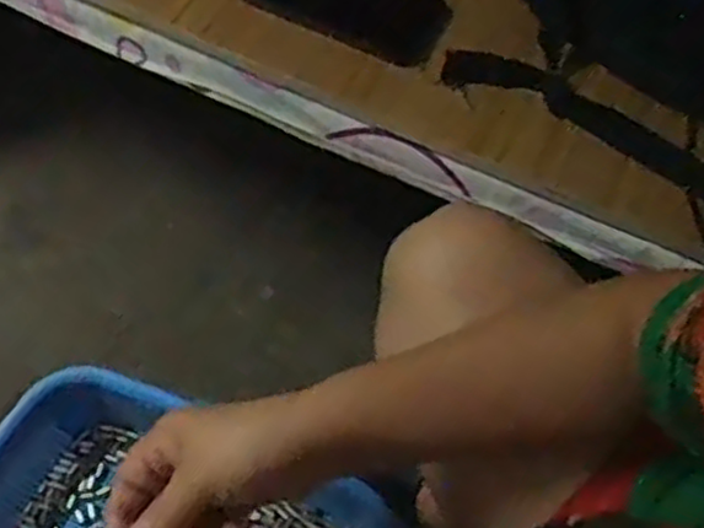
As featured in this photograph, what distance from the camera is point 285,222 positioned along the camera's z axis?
1016 millimetres

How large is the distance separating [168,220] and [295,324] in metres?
0.206

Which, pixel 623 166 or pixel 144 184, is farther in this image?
pixel 144 184

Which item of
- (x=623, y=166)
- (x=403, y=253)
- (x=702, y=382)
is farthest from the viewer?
(x=623, y=166)

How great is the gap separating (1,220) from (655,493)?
0.918 meters

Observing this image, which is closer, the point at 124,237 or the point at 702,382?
the point at 702,382

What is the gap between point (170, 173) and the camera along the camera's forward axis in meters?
1.055

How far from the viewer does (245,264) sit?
105.2 centimetres

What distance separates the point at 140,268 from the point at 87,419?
446 millimetres

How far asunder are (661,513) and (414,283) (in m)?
0.201

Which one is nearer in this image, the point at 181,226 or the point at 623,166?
the point at 623,166

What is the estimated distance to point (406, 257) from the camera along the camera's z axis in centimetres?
54.1

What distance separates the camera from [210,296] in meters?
1.071

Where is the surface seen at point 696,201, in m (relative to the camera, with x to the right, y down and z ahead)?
(0.251, -0.045, 0.600)

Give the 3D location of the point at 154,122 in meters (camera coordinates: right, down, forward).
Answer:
(-0.243, -0.175, 1.044)

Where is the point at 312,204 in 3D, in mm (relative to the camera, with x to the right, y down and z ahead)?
(-46, -71, 994)

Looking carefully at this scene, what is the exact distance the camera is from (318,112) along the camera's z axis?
0.673m

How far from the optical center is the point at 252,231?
1036 millimetres

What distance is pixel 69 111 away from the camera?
1.096m

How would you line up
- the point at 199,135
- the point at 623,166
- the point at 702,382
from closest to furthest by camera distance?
the point at 702,382
the point at 623,166
the point at 199,135

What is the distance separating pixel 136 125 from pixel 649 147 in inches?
26.14

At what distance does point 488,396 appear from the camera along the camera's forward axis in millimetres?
465

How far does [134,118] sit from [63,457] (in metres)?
0.529
